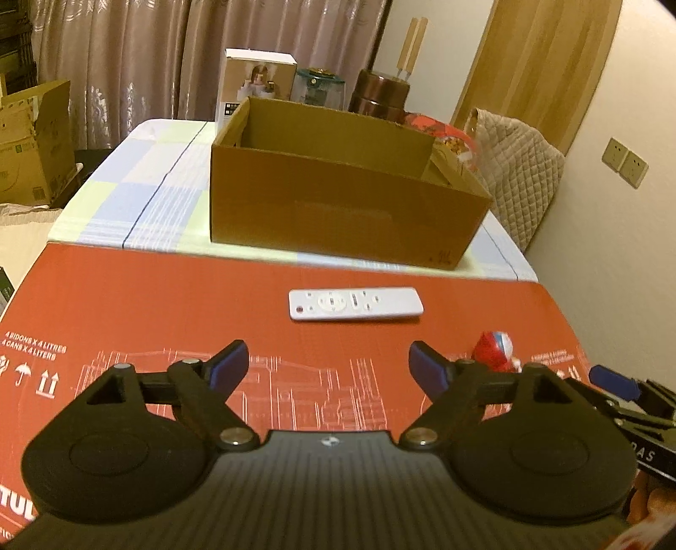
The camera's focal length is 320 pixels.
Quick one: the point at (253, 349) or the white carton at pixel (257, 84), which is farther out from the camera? The white carton at pixel (257, 84)
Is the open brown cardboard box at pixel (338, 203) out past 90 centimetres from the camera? No
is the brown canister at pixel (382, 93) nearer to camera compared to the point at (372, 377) No
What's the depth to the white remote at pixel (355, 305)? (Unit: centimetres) Around 33.2 centimetres
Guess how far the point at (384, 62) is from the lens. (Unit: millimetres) Around 1135 millimetres
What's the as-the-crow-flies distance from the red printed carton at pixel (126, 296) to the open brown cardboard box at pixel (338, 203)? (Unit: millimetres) Around 251 millimetres
